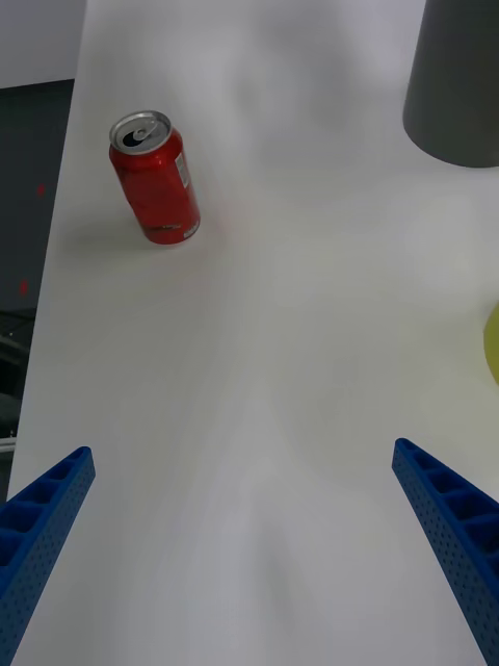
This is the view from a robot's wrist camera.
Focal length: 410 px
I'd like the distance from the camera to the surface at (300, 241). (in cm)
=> About 43.7 centimetres.
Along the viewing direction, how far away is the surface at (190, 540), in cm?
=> About 30.9 centimetres.
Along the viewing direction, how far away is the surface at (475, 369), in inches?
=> About 14.2 inches.
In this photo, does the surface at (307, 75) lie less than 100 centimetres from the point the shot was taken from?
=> Yes.
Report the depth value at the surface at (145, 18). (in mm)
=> About 659 millimetres.
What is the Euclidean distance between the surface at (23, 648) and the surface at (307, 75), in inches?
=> About 27.3 inches.
